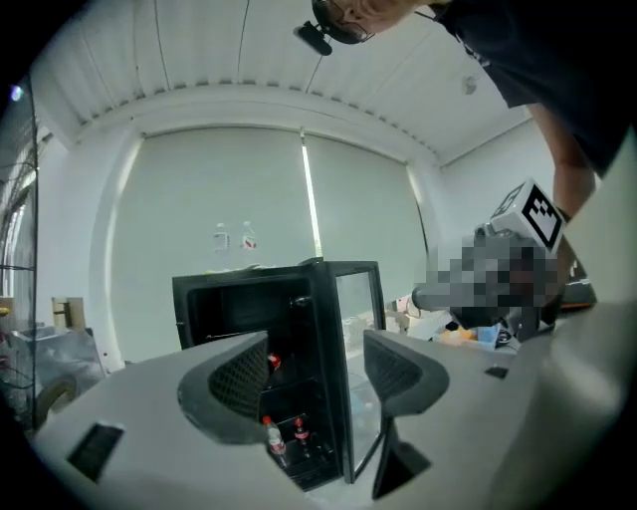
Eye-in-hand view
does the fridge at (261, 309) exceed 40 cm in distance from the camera yes
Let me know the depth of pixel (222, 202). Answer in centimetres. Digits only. 104.7
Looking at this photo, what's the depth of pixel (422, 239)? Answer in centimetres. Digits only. 188.5
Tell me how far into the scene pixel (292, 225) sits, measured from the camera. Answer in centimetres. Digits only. 122.8
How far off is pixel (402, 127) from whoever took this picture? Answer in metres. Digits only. 1.704
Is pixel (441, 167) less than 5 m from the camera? yes
